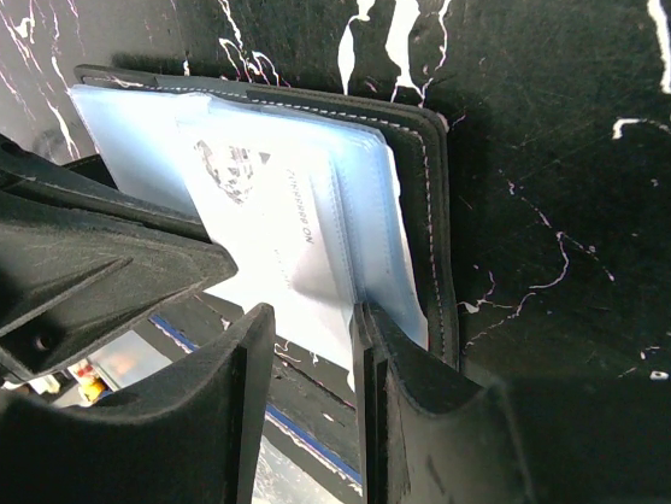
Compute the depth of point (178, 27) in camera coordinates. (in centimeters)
14.1 centimeters
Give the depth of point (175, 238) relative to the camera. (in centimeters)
16.3 centimeters
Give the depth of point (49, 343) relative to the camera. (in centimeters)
16.7 centimeters
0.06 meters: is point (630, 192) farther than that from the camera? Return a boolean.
true
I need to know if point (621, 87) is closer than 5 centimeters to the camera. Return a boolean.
false
